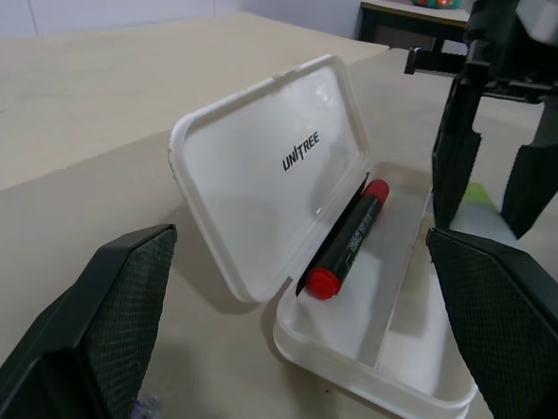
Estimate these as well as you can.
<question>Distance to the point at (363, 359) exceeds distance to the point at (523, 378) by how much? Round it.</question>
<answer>~9 cm</answer>
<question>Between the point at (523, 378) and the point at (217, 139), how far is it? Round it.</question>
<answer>~12 cm</answer>
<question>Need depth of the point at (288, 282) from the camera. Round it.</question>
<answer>~18 cm</answer>
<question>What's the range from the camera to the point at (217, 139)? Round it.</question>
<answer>~15 cm</answer>
